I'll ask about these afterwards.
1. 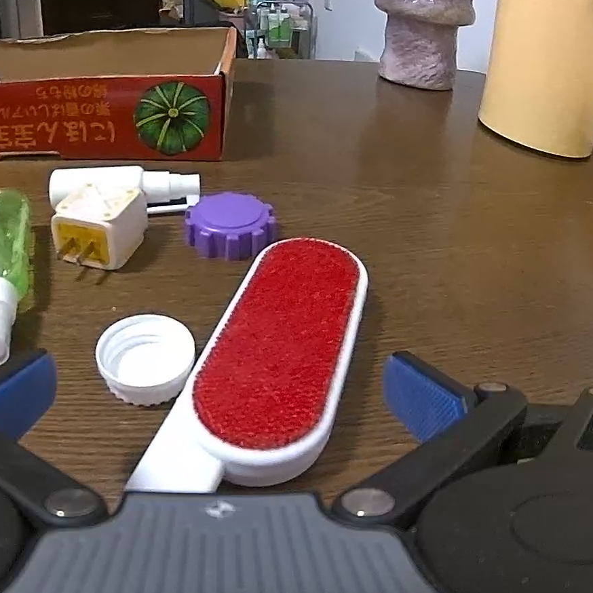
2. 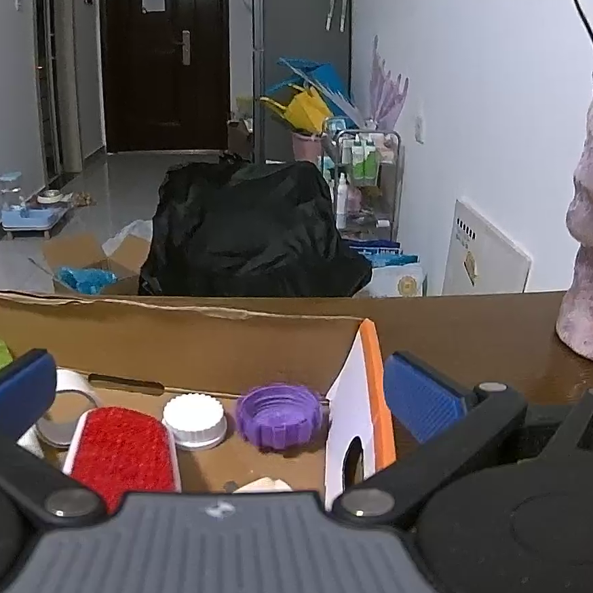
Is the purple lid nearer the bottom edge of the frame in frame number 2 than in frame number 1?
Yes

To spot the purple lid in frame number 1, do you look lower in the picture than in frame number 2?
No

